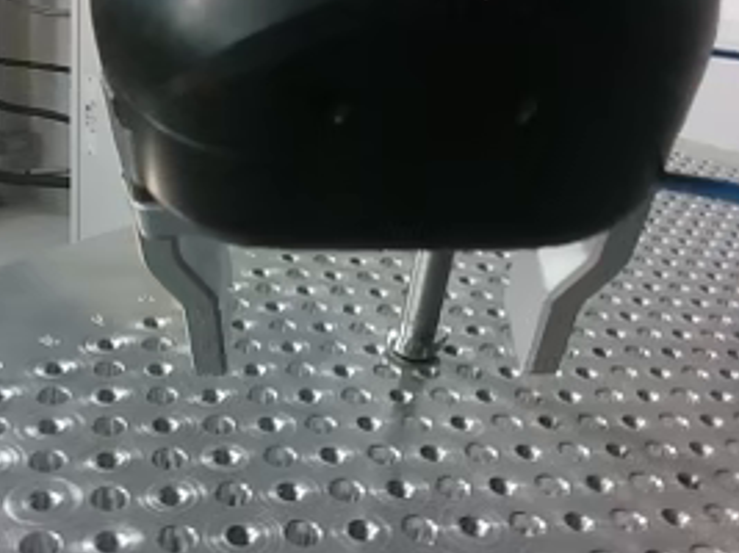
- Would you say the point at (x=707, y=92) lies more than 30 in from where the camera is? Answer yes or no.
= yes
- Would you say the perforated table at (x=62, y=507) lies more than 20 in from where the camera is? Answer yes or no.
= no
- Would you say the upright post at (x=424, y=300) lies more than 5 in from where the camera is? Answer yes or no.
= yes
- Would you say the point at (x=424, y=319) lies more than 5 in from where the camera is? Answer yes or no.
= yes
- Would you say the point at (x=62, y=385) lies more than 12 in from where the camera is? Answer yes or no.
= no
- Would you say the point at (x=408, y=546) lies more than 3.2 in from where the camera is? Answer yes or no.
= yes
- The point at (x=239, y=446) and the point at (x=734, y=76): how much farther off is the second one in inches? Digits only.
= 33.1
